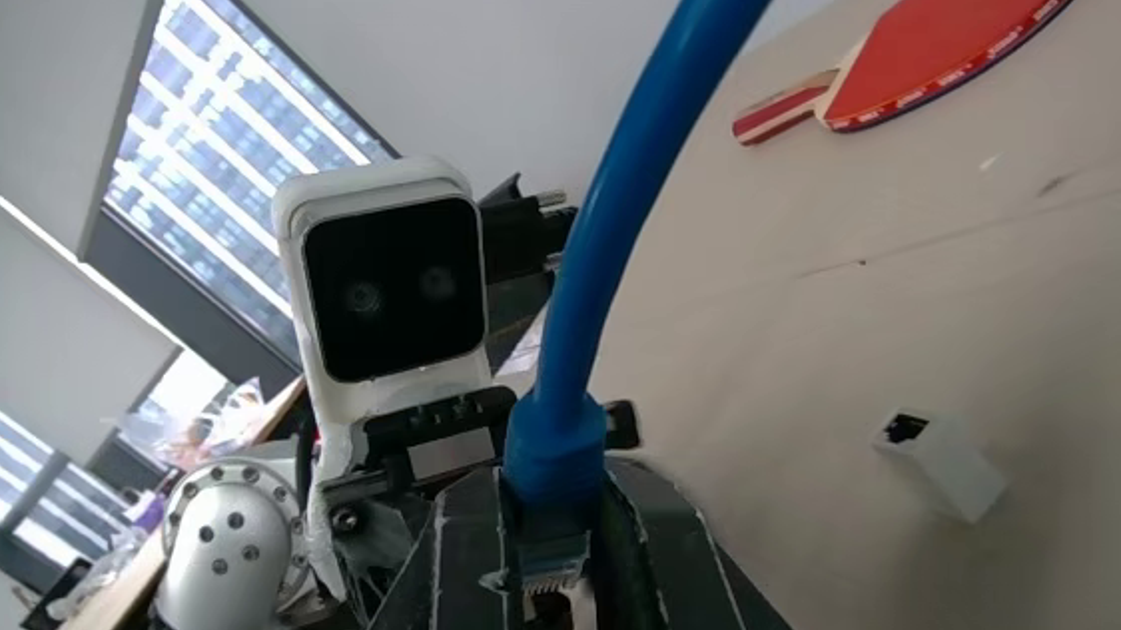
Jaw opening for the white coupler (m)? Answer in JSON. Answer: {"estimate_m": 0.019}
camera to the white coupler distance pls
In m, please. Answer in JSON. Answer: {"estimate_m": 0.225}
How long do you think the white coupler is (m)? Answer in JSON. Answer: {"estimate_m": 0.037}
